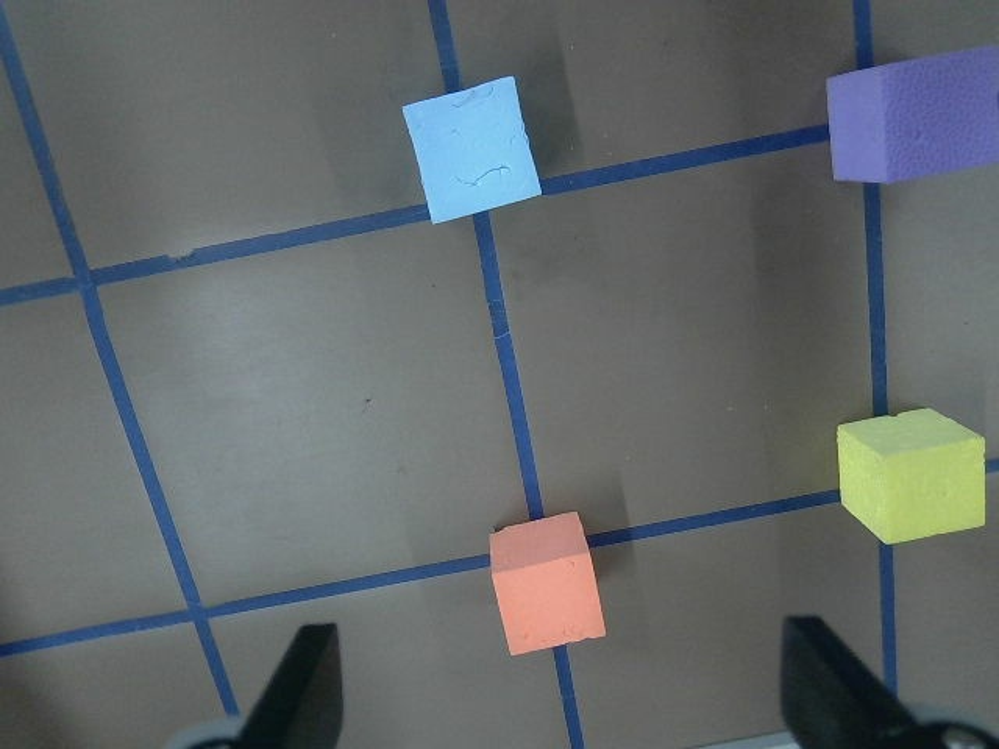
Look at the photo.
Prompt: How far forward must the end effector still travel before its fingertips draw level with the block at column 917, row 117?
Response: About 9.1 inches.

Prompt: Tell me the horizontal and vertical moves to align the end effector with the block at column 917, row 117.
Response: Right 7.9 inches, up 6.5 inches.

